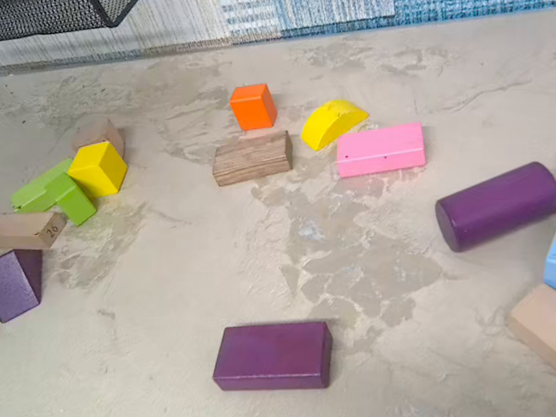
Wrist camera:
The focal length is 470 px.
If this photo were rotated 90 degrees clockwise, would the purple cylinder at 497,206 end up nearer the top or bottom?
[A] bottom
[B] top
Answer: [A] bottom
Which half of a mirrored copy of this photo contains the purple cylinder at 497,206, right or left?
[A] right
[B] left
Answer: [B] left
